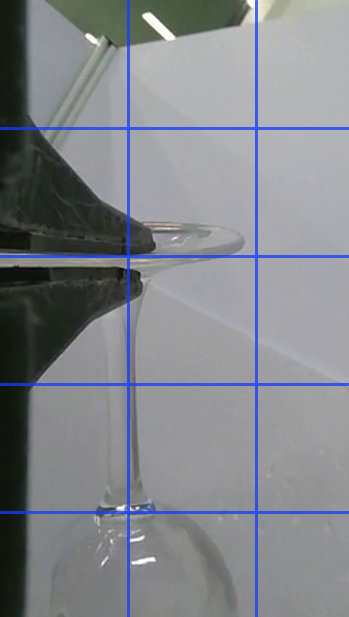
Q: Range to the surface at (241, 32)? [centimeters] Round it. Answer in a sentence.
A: It's roughly 77cm from the lens.
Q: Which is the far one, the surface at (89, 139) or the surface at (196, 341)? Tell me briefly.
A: Probably the surface at (89, 139).
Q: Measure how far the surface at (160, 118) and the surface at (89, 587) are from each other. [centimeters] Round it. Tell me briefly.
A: About 57cm, straight-line.
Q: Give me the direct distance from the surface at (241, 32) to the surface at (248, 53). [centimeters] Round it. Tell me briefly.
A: Close to 7cm.
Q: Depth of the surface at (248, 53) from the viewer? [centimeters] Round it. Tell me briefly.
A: About 72cm from the camera.
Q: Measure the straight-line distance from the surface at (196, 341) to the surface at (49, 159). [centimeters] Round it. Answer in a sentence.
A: I get 46cm.
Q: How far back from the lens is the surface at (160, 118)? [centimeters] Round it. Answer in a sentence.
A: It's roughly 81cm from the lens.
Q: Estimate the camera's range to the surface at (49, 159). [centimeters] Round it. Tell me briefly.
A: Roughly 8cm.
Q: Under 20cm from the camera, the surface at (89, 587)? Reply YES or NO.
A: NO.
